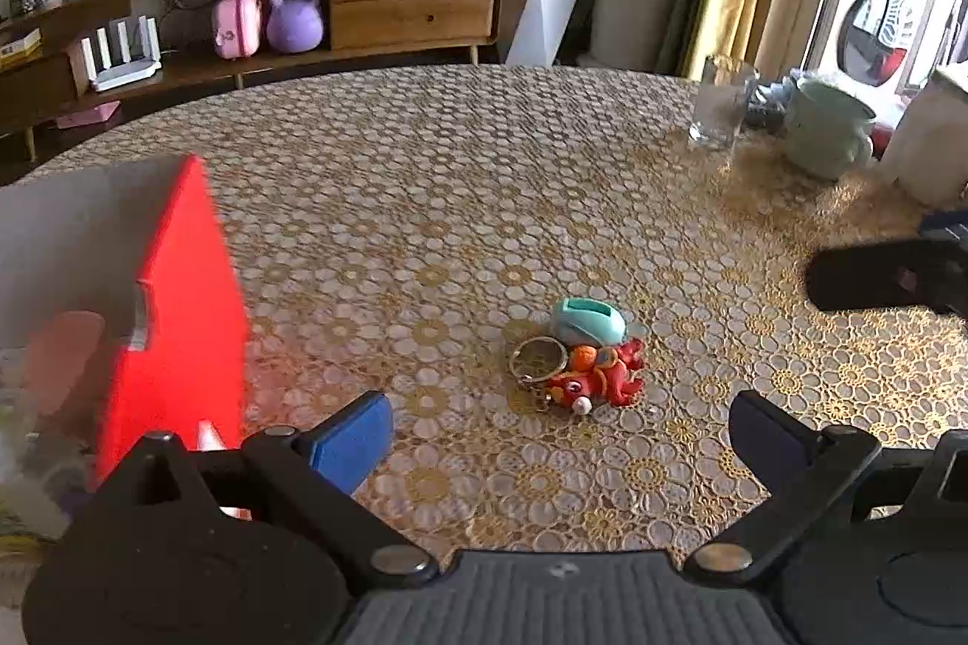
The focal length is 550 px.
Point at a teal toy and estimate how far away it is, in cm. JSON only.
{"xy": [588, 320], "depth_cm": 27.6}
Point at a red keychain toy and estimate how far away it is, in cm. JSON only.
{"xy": [598, 379], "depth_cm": 26.2}
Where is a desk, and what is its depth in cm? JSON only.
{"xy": [458, 187], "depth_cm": 39.2}
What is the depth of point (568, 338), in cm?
27.7
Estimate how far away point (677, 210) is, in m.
0.406
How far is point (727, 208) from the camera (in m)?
0.418
